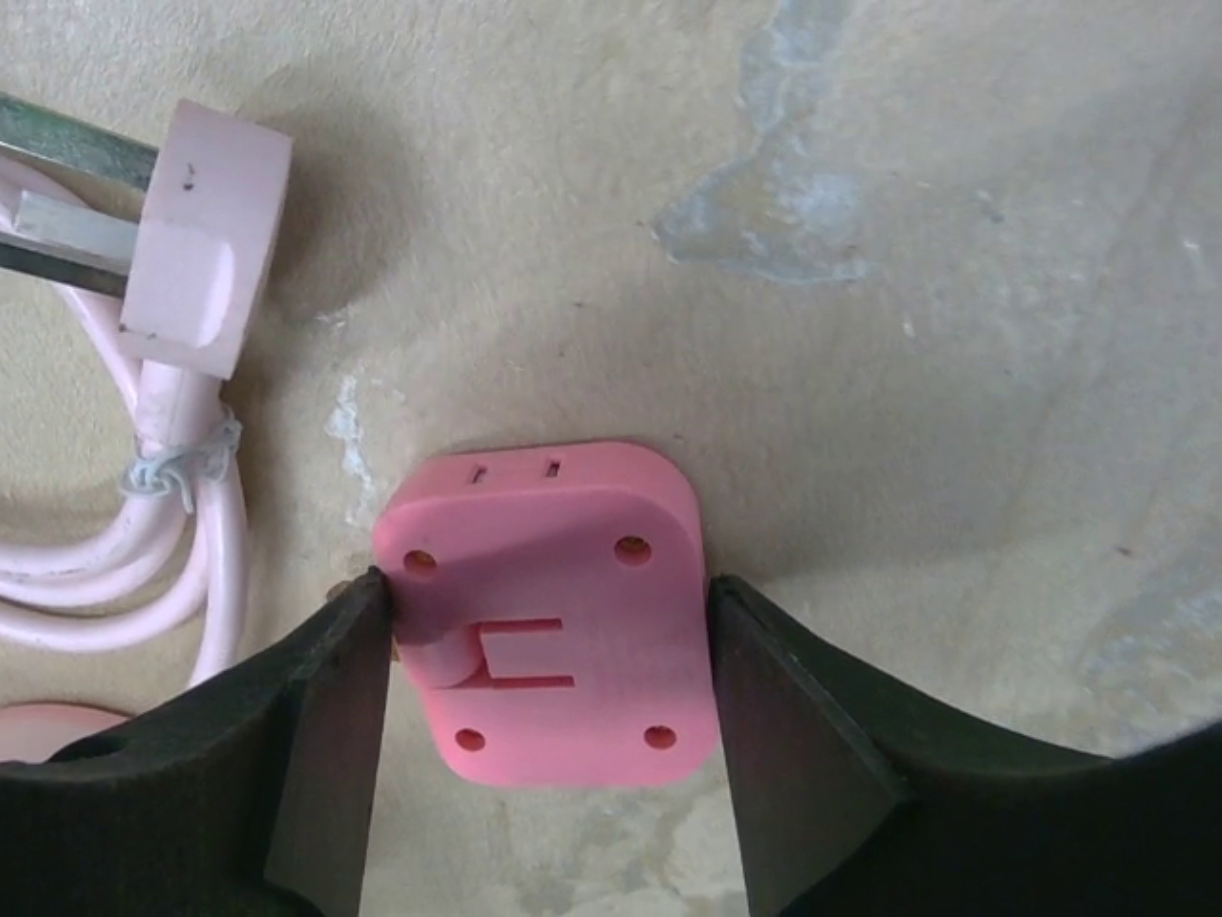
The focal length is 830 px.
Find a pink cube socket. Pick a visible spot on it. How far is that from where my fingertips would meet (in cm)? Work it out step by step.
Where the fingertips would meet: at (554, 617), depth: about 14.8 cm
Pink cube socket: at (535, 539), depth: about 13.4 cm
Ahead = object depth - fingertip depth = 13.4 - 14.8 = -1.4 cm
Right of the fingertips: about -0.3 cm
Down from the fingertips: about -1.5 cm
Total distance = sqrt(ahead^2 + right^2 + down^2) = sqrt((-1.4)^2 + (-0.3)^2 + (-1.5)^2) = 2.1 cm
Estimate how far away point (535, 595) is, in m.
0.139
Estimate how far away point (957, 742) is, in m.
0.079
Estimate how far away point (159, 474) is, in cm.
13.3
